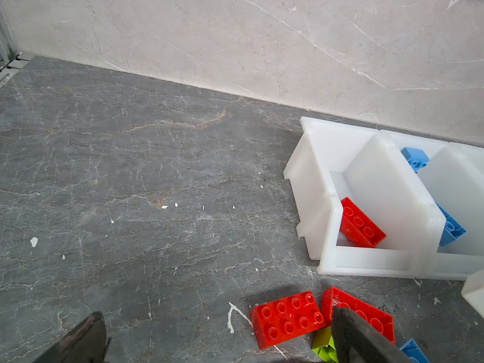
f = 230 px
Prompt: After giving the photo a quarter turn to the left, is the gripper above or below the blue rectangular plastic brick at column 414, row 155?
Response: below

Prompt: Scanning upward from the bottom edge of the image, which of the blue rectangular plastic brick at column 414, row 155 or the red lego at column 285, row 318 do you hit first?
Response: the red lego

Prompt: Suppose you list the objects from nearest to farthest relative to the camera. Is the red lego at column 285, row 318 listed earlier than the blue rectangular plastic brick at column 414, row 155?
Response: yes

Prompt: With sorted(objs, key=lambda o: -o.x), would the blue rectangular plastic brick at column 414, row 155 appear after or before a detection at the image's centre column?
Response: before

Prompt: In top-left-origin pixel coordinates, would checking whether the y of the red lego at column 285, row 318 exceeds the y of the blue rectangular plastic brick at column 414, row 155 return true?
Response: yes

